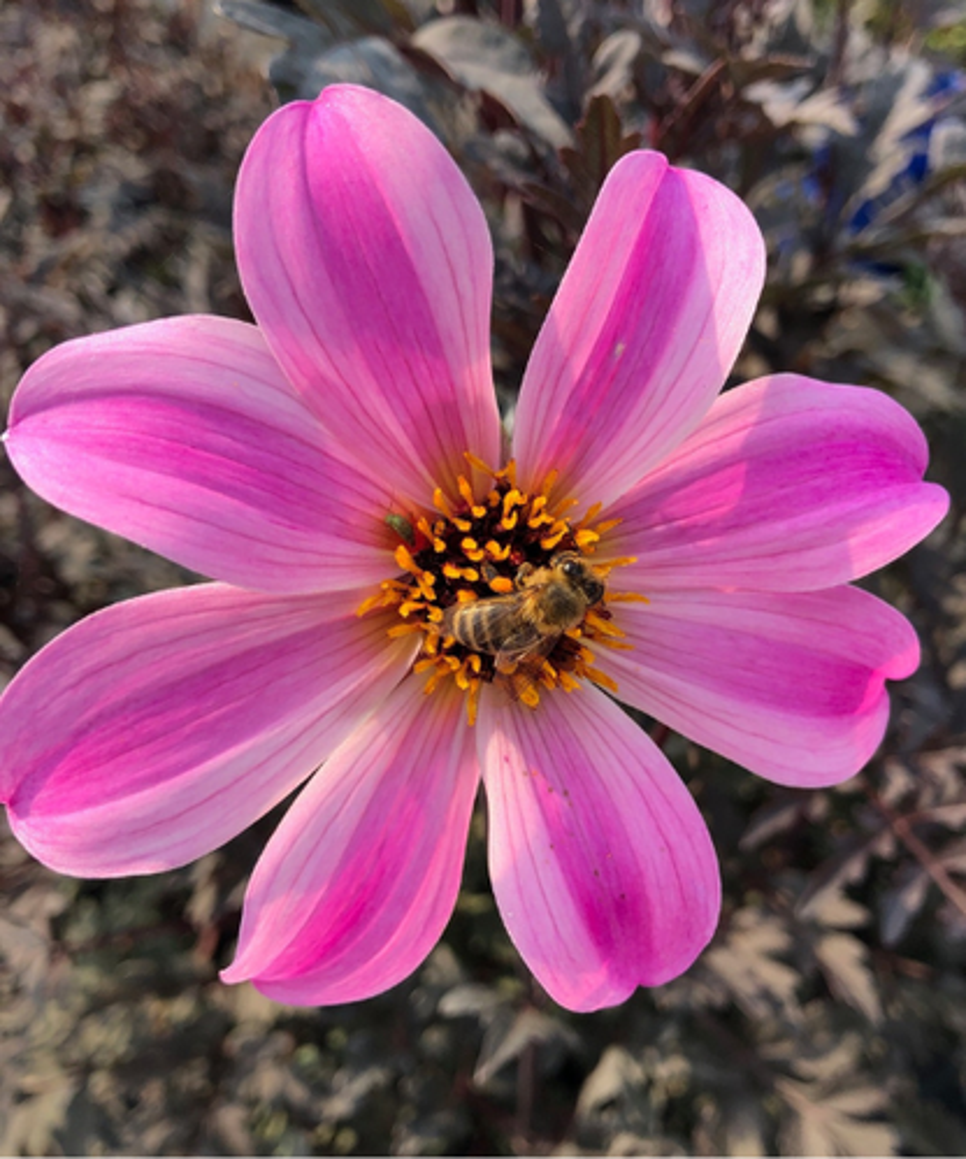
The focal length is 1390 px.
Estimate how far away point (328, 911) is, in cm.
11.7
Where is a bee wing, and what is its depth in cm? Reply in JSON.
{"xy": [493, 625], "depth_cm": 12.1}
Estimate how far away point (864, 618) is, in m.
0.12
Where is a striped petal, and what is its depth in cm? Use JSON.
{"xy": [375, 284], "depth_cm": 11.4}
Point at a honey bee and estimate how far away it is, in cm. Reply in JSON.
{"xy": [528, 618], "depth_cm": 12.1}
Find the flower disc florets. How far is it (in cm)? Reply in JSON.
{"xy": [491, 572], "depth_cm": 12.7}
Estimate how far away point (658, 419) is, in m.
0.12
